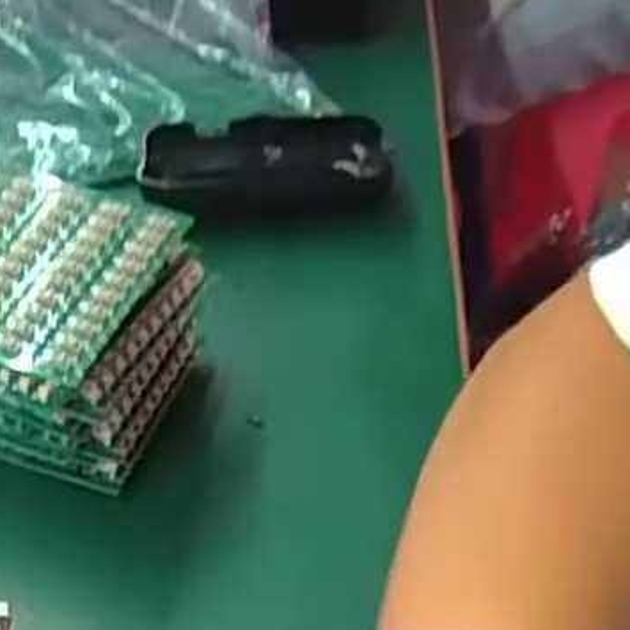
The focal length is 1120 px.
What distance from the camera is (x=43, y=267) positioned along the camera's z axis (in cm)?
36.2

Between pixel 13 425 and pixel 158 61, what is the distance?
0.833 ft

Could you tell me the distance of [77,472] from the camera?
0.380 meters

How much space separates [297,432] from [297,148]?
0.525ft

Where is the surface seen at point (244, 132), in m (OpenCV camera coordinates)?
(-0.034, -0.086, 0.529)

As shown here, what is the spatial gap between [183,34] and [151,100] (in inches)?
1.51

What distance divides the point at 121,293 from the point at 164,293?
28 mm

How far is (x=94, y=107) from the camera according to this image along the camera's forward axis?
0.539 m

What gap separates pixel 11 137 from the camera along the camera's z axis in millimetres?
541

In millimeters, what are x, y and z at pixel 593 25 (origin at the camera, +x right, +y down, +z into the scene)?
(261, -274, 1119)

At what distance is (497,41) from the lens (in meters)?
1.100

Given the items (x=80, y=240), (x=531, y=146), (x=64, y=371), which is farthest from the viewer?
(x=531, y=146)

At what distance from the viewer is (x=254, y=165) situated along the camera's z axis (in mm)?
519

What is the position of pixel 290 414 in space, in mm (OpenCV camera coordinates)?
(-10, 38, 424)

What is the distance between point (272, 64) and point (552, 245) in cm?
51.7

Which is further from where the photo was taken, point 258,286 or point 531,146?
point 531,146

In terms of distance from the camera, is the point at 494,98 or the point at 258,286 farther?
the point at 494,98

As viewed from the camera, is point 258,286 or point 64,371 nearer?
point 64,371

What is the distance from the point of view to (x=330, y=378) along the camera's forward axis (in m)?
0.439

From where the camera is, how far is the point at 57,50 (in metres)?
0.556

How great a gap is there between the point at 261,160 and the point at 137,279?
0.174m

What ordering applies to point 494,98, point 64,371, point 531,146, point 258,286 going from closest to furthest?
point 64,371 → point 258,286 → point 494,98 → point 531,146

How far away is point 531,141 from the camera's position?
1225 mm
